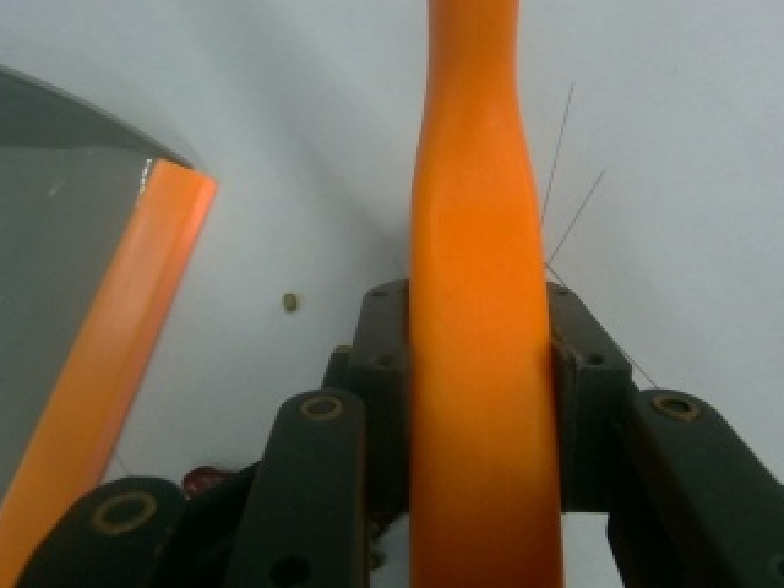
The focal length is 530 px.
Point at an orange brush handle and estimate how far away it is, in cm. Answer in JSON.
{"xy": [486, 469], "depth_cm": 7.6}
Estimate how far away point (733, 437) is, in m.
0.064
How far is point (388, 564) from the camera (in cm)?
12.1
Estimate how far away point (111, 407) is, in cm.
13.4
